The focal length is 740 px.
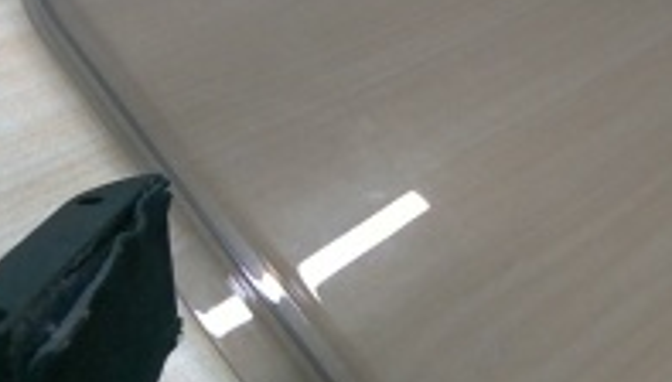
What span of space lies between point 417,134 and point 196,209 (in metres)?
0.06

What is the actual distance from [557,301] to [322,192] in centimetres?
5.9

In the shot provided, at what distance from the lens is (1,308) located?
6.9 cm

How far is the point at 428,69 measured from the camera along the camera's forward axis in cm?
19.8

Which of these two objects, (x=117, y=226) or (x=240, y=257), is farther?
(x=240, y=257)

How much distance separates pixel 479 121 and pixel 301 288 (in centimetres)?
6.9

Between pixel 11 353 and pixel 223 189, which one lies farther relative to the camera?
pixel 223 189

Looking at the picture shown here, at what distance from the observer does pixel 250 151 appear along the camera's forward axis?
0.566 ft

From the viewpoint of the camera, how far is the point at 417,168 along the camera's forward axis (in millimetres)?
179

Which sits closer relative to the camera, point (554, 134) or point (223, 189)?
point (223, 189)

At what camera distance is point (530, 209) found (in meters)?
0.18

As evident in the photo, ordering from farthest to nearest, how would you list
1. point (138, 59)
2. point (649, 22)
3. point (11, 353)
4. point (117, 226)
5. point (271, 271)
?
point (649, 22) > point (138, 59) > point (271, 271) > point (117, 226) > point (11, 353)

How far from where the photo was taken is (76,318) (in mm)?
75

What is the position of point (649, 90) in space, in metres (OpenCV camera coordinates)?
(0.093, -0.030, 0.212)

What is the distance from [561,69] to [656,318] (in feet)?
0.25

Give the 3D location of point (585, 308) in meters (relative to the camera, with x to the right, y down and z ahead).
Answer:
(0.057, 0.027, 0.167)

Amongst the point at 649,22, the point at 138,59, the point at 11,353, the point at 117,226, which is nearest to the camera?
the point at 11,353

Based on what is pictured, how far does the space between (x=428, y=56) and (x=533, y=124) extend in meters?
0.03

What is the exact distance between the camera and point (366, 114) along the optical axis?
0.18m

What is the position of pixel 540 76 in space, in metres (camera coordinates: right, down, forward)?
(0.059, -0.033, 0.206)

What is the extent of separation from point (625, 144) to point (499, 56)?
0.04 meters

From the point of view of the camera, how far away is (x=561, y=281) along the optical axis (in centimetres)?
17.0

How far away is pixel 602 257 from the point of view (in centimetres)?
17.6
